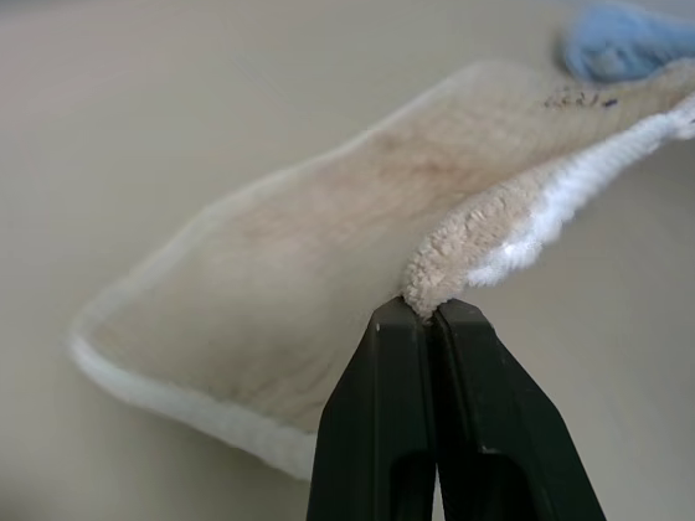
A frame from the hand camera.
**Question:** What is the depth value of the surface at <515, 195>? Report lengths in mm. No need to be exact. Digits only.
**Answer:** 98

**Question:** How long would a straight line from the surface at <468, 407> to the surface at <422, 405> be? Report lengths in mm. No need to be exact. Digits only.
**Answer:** 6

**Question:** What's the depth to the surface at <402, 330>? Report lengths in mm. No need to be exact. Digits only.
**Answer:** 76

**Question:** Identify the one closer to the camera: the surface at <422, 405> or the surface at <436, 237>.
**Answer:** surface at <422, 405>

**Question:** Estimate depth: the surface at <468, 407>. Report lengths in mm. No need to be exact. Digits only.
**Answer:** 63

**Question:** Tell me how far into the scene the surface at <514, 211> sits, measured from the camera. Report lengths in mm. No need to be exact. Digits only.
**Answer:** 96

